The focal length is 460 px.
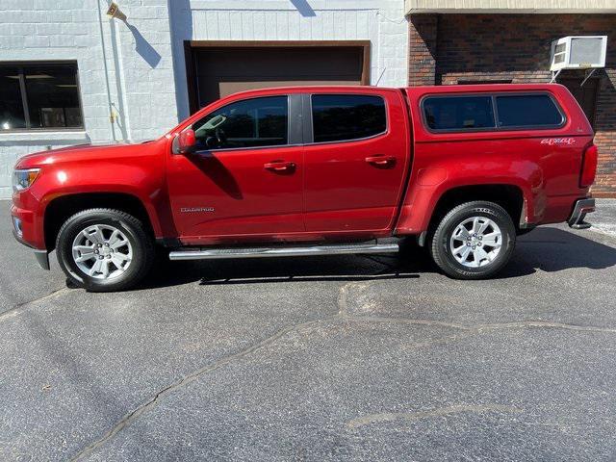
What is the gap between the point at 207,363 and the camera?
3252 mm

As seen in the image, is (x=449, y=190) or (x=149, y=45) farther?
(x=149, y=45)

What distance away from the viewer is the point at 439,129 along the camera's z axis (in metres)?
4.65

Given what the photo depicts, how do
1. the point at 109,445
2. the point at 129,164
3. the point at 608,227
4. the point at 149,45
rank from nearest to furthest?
the point at 109,445 → the point at 129,164 → the point at 608,227 → the point at 149,45

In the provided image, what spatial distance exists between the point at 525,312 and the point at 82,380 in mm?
3536

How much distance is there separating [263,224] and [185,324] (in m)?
1.27

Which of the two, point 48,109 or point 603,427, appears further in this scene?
point 48,109

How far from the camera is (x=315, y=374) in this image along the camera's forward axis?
308cm

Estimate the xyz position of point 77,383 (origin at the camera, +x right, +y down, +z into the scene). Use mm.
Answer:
(-1507, 997, 3029)

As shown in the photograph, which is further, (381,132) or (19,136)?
(19,136)

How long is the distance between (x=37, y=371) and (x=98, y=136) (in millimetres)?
7624

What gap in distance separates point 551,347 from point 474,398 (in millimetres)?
1009

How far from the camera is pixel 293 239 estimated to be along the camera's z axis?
474cm

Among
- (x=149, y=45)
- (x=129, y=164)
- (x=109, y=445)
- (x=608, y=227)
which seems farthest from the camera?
(x=149, y=45)

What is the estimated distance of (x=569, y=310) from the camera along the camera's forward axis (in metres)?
4.09

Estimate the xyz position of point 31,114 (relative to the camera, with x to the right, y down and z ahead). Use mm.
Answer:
(-5879, -2485, 9844)

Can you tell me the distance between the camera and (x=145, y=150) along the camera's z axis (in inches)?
174

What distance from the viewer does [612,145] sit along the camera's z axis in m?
10.0

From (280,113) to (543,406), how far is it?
3297 mm

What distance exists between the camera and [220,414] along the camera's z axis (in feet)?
8.82

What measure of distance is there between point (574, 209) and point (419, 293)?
192 centimetres

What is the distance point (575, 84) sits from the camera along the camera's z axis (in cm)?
975

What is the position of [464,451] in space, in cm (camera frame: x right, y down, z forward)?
(79, 112, 235)
